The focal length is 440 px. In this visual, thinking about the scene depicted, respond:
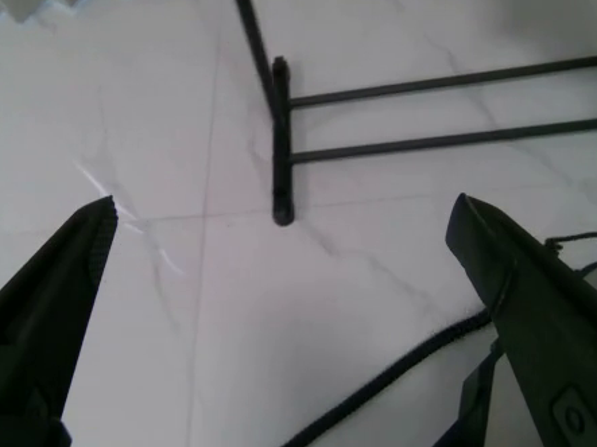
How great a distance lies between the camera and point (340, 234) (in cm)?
80.3

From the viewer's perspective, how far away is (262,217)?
2.749ft

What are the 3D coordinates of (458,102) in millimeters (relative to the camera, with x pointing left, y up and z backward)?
(-310, 235, -892)

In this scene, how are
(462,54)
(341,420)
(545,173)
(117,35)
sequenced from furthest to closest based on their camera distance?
(117,35)
(462,54)
(545,173)
(341,420)

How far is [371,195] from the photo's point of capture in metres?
0.828

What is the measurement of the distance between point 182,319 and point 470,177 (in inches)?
22.63

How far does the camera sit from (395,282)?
2.474ft

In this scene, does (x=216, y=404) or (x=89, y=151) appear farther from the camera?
(x=89, y=151)

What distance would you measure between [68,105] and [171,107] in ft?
0.950

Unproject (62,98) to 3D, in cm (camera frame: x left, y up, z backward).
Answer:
(60.2, 31.9, -105.5)

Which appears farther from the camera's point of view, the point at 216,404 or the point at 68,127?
the point at 68,127

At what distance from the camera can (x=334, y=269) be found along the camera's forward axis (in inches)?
30.56

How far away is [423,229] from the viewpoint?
788 mm

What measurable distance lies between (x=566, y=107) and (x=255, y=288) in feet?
2.161

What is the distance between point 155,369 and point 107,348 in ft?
0.347

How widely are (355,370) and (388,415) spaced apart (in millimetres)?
78

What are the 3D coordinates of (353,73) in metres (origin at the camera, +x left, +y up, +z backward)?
(-0.117, 0.325, -0.964)

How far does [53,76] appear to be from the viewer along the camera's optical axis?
3.594ft

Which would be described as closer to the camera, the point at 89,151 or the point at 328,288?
the point at 328,288

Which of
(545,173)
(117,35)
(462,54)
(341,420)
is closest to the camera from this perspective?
(341,420)

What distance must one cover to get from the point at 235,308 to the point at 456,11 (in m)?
0.805

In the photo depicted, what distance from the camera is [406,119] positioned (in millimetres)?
892

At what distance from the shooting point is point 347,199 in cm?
83.1
